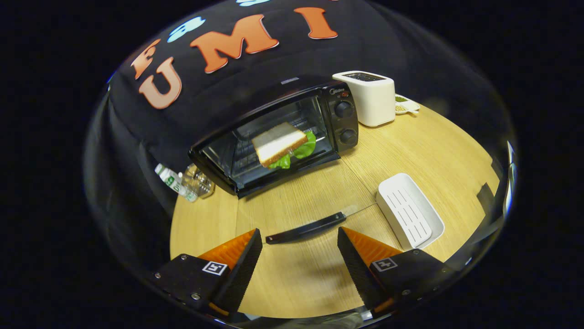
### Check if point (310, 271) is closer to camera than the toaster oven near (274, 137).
Yes

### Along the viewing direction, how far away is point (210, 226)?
31.5cm

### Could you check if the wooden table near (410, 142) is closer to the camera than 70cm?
Yes

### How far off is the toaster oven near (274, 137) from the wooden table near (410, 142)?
35.5cm

